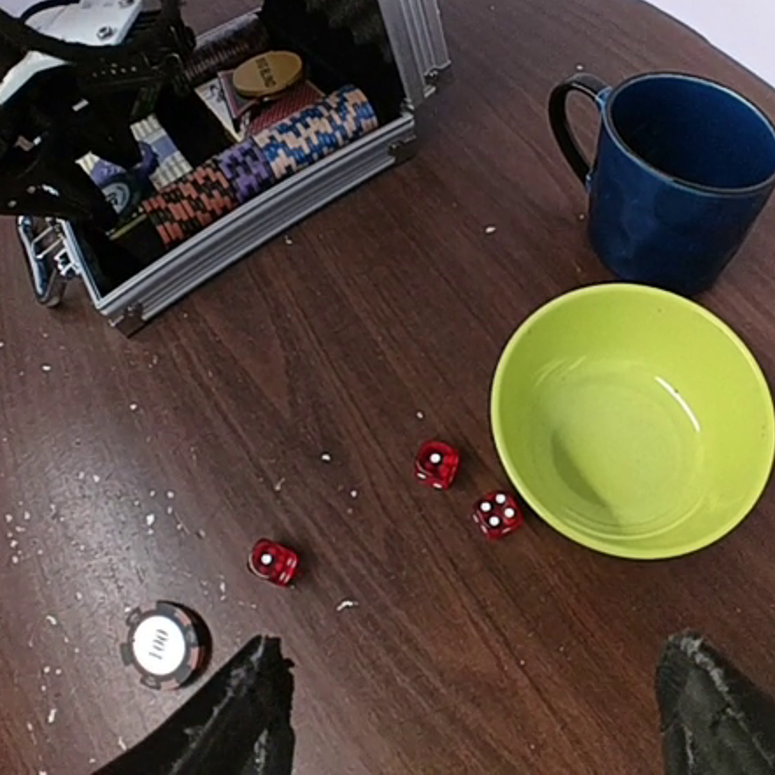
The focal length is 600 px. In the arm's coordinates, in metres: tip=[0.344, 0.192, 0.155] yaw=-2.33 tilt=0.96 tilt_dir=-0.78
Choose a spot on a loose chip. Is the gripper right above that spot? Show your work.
Loose chip: pixel (163, 644)
Spot straight below the gripper: (466, 674)
Gap right in the picture ≈ -0.130 m
Gap up in the picture ≈ 0.002 m
Picture right, in the arm's axes = (cos(yaw), sin(yaw)) = (cos(-2.33), sin(-2.33)) = (-0.688, -0.725)
Picture up, in the arm's axes = (-sin(yaw), cos(yaw)) = (0.725, -0.688)
Move = gap right × picture right + gap up × picture up = -0.130 × (-0.688, -0.725) + 0.002 × (0.725, -0.688) = (0.091, 0.093) m
Goal = tip + move = (0.344, 0.192) + (0.091, 0.093) = (0.435, 0.285) m
Distance to move = √(0.091² + 0.093²) = 0.130 m
Lined up (within 0.02 m)? 0.130 ≥ 0.02, so no
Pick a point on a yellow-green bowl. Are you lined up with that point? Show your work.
Yellow-green bowl: pixel (633, 416)
Spot straight below the gripper: (466, 674)
Gap right in the picture ≈ 0.073 m
Gap up in the picture ≈ 0.105 m
Picture right, in the arm's axes = (cos(yaw), sin(yaw)) = (cos(-2.33), sin(-2.33)) = (-0.688, -0.725)
Picture up, in the arm's axes = (-sin(yaw), cos(yaw)) = (0.725, -0.688)
Move = gap right × picture right + gap up × picture up = 0.073 × (-0.688, -0.725) + 0.105 × (0.725, -0.688) = (0.026, -0.125) m
Goal = tip + move = (0.344, 0.192) + (0.026, -0.125) = (0.370, 0.067) m
Distance to move = √(0.026² + (-0.125)²) = 0.128 m
Lined up (within 0.02 m)? 0.128 ≥ 0.02, so no
